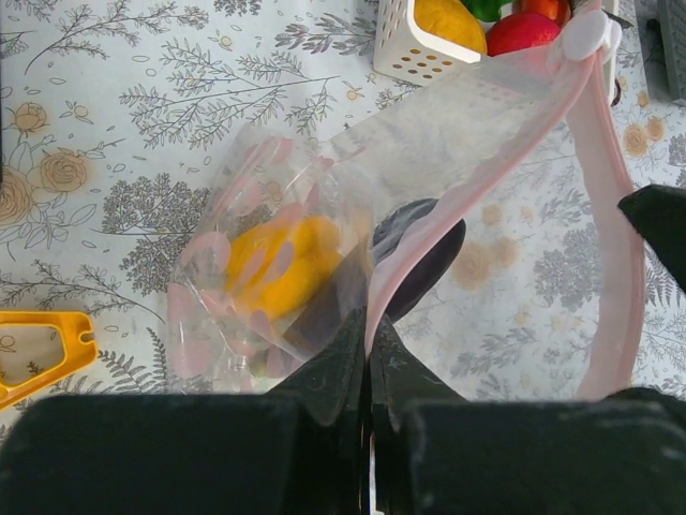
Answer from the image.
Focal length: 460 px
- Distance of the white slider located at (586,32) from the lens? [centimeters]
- 14.1cm.
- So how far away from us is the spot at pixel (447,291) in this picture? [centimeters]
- 42.0cm.
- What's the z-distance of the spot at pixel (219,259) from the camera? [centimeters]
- 34.1cm.
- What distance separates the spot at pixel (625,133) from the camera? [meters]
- 0.513m.
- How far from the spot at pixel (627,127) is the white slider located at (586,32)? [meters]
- 0.459m.
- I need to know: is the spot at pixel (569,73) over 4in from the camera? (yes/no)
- Yes.
